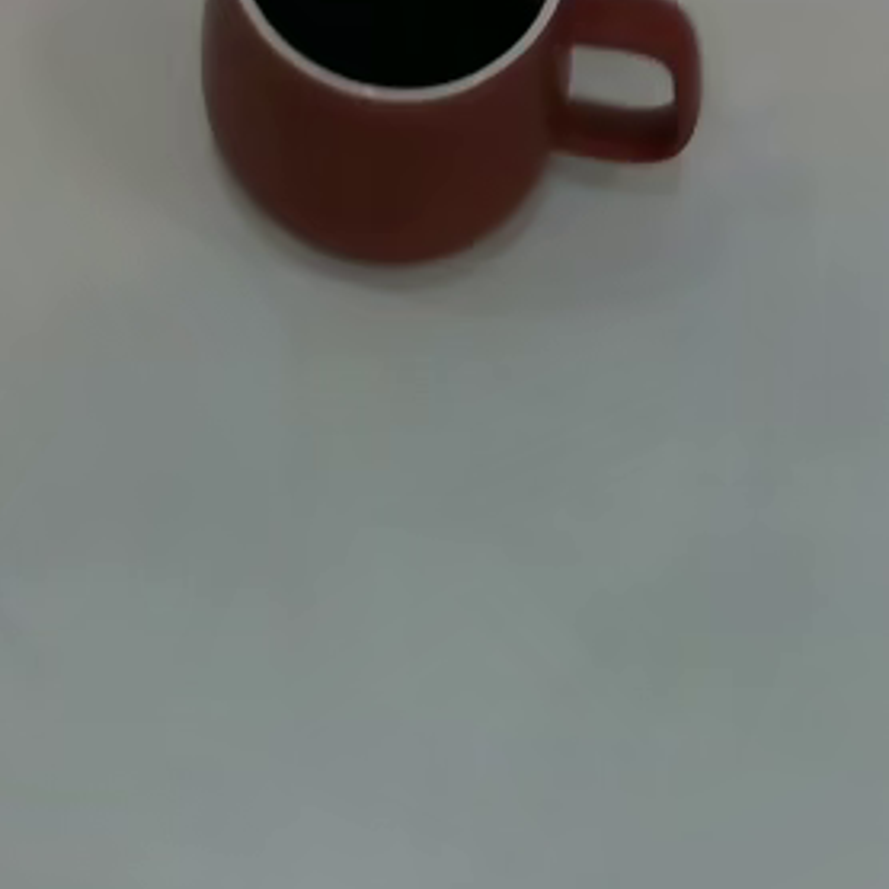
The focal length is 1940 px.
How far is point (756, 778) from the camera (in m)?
0.519
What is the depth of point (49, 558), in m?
0.508
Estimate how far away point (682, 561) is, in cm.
52.7
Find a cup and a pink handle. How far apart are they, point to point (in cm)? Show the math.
Cup: pixel (378, 174), depth ≈ 47.7 cm
Pink handle: pixel (641, 23), depth ≈ 48.3 cm
Gap in the image plane ≈ 7.5 cm
Depth gap = 48.3 − 47.7 = 0.6 cm
Distance = √(gap in the image plane² + depth gap²) = √(7.5² + 0.6²) = 7.5 cm
